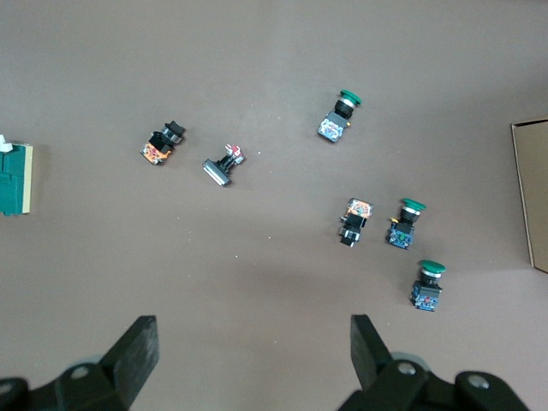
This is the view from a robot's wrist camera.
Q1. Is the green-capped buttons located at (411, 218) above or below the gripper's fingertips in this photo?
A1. Above.

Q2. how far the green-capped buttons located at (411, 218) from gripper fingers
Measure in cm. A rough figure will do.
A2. Approximately 44 centimeters.

